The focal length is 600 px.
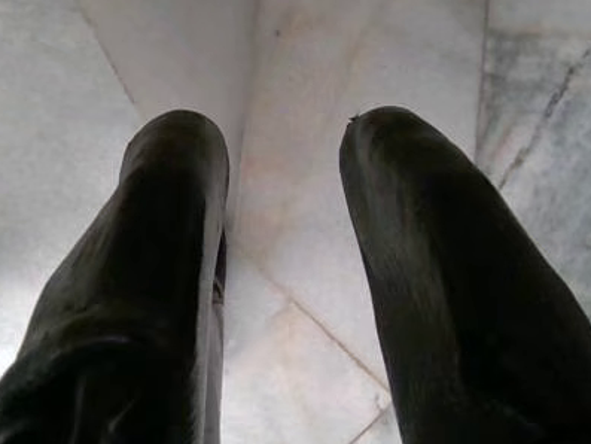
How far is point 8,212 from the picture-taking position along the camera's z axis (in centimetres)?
60.2

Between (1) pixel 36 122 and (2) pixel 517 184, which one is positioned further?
(2) pixel 517 184

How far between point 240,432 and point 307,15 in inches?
17.94

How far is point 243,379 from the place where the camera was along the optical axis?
25.86 inches

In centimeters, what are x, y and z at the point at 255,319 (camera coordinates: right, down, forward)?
(-4.5, 10.5, 65.0)

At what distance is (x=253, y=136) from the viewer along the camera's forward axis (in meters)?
0.62

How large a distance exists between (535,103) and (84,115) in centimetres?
48.3

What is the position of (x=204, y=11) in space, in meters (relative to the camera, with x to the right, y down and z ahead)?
(-0.094, -0.217, 0.601)

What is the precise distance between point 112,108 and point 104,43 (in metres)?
0.07

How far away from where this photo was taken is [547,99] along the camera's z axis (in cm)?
66.1

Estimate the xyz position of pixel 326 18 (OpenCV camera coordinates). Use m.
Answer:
(0.031, -0.213, 0.618)

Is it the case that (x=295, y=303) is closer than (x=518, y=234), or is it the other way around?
(x=518, y=234)

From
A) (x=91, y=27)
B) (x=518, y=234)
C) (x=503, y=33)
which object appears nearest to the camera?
(x=518, y=234)

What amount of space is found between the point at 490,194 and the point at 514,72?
629 millimetres

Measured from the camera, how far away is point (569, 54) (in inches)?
25.91

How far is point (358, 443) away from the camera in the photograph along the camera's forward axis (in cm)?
67.9

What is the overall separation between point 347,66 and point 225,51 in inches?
5.08

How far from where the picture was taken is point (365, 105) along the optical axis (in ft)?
2.08

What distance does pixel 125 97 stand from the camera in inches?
23.68

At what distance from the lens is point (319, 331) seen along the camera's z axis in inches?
25.94

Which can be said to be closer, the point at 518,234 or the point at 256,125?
the point at 518,234

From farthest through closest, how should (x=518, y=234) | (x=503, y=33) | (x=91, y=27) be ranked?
1. (x=503, y=33)
2. (x=91, y=27)
3. (x=518, y=234)

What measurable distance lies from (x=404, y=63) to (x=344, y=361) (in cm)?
32.9
